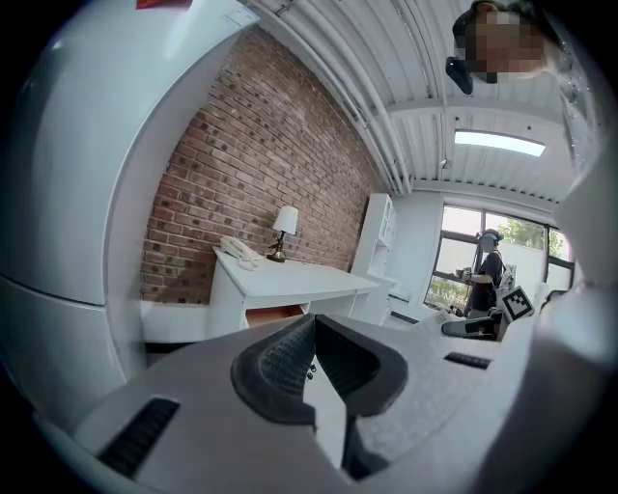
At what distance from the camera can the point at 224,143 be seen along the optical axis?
671mm

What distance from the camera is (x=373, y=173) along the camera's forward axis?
2.08 metres

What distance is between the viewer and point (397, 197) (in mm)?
2830

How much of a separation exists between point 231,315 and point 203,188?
0.67 m

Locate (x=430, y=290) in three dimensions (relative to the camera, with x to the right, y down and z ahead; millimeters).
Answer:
(2387, 907, 2367)

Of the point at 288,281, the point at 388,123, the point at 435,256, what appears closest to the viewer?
the point at 288,281

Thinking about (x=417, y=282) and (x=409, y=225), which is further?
(x=409, y=225)

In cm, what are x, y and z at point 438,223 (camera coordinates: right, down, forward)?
(249.6, -43.6, 228.7)

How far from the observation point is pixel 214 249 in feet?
2.35

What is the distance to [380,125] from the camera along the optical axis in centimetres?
140.9

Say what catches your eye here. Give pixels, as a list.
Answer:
- desk (289, 281)

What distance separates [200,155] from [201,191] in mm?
199

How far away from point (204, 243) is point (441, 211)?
3.62 metres

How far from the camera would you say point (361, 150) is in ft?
5.65

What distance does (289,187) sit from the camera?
1.07m

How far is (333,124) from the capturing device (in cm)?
124.9

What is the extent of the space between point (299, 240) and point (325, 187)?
58.8 centimetres

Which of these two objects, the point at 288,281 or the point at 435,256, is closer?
the point at 288,281
